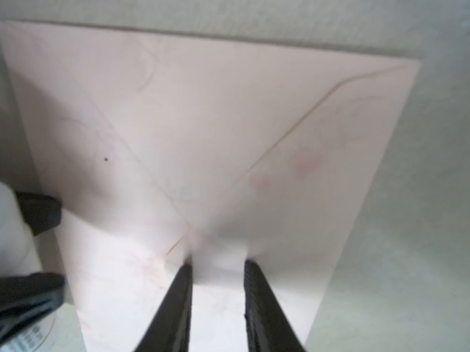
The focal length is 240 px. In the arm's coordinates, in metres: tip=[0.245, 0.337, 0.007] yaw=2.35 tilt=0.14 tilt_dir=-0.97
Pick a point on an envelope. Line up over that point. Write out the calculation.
Envelope: pixel (207, 149)
Going straight down, the gripper lands at: (216, 282)
Offset right in the picture ≈ -0.002 m
Offset up in the picture ≈ 0.056 m
Picture right, in the arm's axes = (cos(yaw), sin(yaw)) = (cos(2.35), sin(2.35)) = (-0.703, 0.711)
Picture up, in the arm's axes = (-sin(yaw), cos(yaw)) = (-0.711, -0.703)
Move = offset right × picture right + offset up × picture up = -0.002 × (-0.703, 0.711) + 0.056 × (-0.711, -0.703) = (-0.038, -0.041) m
Target = tip + move = (0.245, 0.337) + (-0.038, -0.041) = (0.207, 0.296) m
Distance to move = √((-0.038)² + (-0.041)²) = 0.056 m
Lined up already (within 0.02 m)? 0.056 ≥ 0.02, so no
